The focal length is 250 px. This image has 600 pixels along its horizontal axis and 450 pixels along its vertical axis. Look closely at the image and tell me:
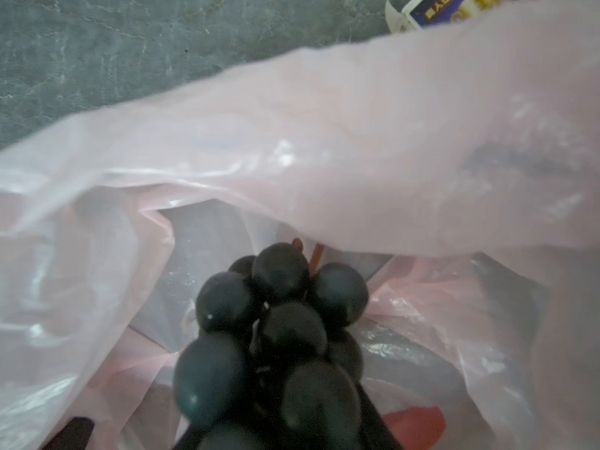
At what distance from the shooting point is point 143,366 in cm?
16.6

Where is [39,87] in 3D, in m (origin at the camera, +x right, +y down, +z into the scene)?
(-0.225, -0.112, 0.208)

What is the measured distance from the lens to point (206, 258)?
17.9cm

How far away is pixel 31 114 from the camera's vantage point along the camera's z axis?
0.688 feet

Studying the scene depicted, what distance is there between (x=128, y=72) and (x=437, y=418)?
31.0cm

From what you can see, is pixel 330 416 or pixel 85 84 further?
pixel 85 84

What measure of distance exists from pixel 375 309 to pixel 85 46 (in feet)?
0.963

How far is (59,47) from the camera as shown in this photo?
0.205m

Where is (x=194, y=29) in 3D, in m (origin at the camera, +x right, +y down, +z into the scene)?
(-0.079, -0.136, 0.185)

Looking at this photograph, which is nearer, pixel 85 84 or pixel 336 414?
pixel 336 414

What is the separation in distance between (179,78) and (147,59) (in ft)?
0.108

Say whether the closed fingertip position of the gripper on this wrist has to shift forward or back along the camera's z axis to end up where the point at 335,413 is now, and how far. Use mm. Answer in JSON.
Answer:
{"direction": "back", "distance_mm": 35}

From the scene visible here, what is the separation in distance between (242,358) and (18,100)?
307mm

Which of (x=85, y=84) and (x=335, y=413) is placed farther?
(x=85, y=84)

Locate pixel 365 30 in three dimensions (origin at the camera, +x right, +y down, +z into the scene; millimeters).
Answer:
(42, -118, 165)

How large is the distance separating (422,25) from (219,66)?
5.19 inches

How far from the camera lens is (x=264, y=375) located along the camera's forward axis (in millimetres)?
74

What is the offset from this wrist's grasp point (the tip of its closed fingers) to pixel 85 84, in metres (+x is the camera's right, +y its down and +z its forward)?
(-0.172, -0.159, 0.106)

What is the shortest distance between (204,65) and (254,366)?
7.62 inches

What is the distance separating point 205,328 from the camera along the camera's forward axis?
77 mm

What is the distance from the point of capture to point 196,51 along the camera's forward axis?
0.184m

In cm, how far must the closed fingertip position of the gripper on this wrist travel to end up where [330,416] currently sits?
3.9

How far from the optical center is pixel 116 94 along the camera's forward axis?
0.642ft

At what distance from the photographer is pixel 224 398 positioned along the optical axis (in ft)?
0.208
